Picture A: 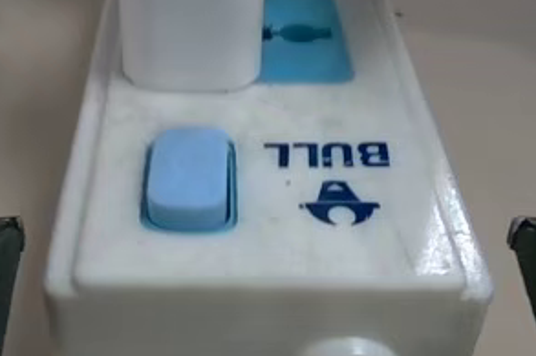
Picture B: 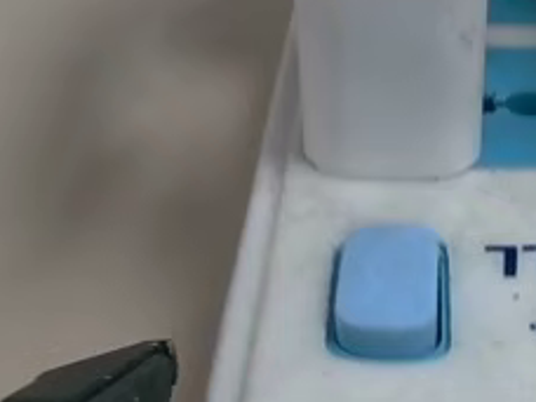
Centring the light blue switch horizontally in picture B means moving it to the left.
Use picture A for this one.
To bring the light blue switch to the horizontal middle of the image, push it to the right.
